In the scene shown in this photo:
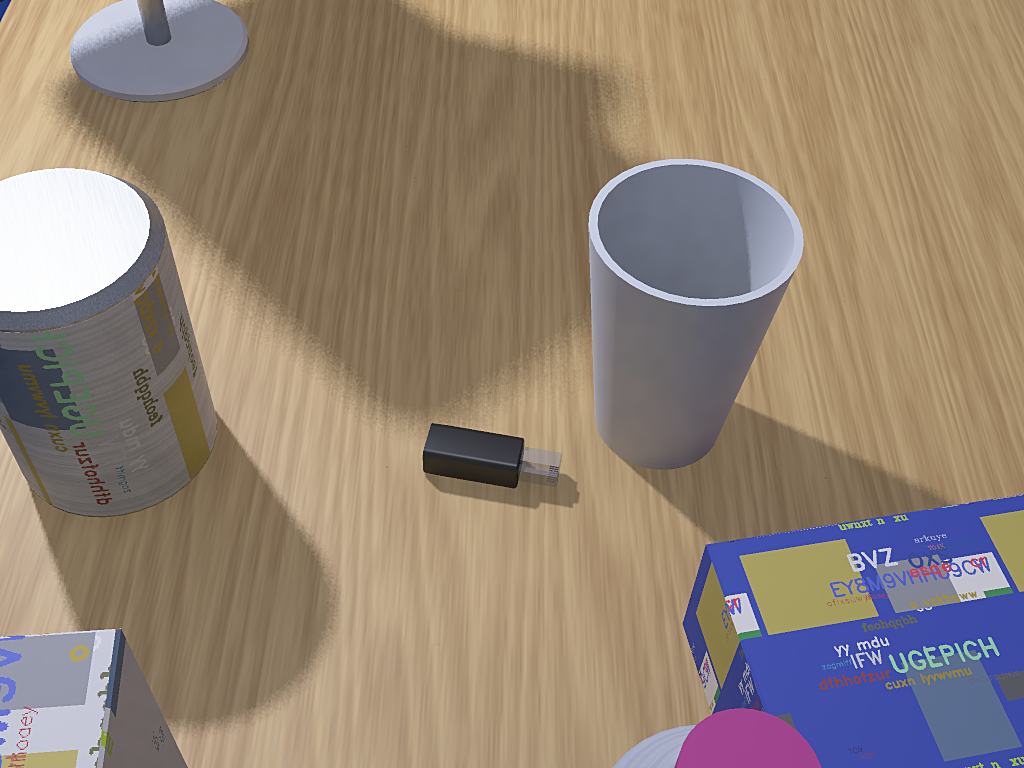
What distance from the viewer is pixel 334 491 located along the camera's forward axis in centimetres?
44.3

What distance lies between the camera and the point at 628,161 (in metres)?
0.573

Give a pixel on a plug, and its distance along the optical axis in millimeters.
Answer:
[487, 457], 438 millimeters

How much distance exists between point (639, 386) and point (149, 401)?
0.169 m

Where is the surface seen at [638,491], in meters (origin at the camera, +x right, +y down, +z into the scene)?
(0.049, 0.041, 0.447)

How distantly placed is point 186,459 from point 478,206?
0.634 feet

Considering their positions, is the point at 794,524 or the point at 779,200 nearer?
the point at 779,200

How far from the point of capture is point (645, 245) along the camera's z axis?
43.4 cm

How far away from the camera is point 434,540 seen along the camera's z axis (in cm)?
43.1

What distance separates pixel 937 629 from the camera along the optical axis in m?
0.353

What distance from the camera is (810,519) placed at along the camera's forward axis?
1.449ft

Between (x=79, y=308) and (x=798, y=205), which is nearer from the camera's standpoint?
(x=79, y=308)

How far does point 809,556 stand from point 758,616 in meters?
0.029

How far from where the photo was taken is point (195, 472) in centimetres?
44.0

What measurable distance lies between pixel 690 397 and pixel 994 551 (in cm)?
11.1

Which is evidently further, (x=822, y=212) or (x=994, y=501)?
(x=822, y=212)

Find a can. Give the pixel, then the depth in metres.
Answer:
(96, 346), 0.364 metres

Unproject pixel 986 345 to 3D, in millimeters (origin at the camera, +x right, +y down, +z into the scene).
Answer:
(204, -17, 501)

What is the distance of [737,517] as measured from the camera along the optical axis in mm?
441
